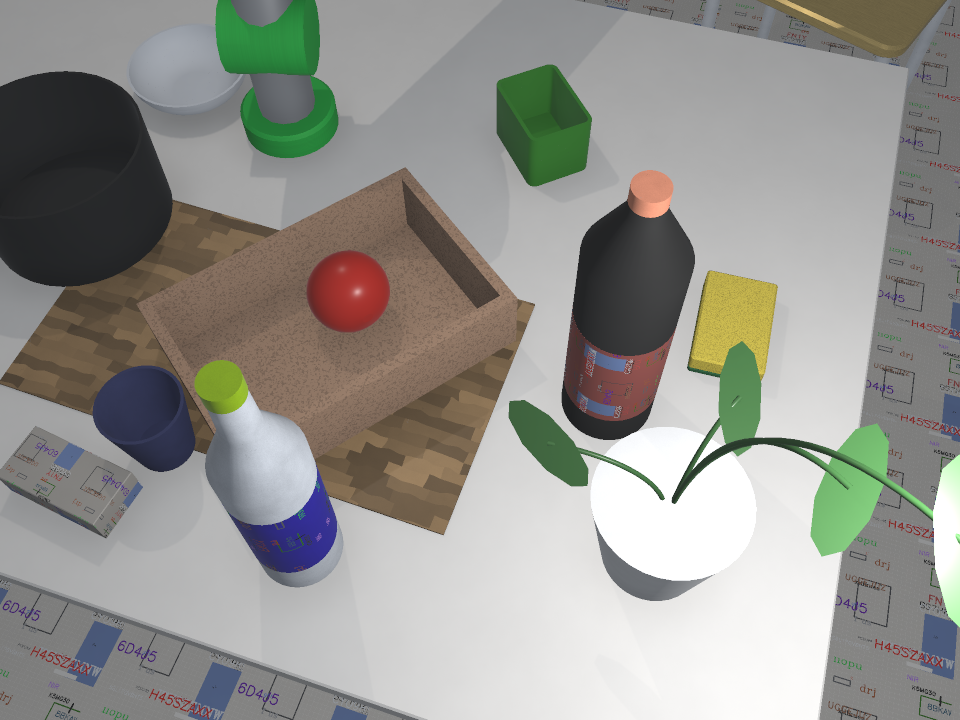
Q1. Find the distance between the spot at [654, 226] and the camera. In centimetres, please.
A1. 67.7 cm.

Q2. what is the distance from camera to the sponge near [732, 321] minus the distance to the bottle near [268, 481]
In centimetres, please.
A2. 27.6 cm.

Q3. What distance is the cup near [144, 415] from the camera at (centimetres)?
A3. 90.1 cm.

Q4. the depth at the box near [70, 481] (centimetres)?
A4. 85.5 cm.

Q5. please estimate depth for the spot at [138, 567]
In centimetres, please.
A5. 84.9 cm.

